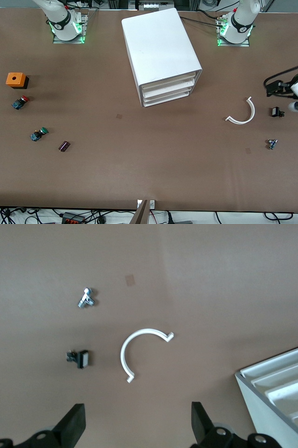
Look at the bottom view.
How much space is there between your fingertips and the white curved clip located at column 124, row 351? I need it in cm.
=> approx. 38 cm
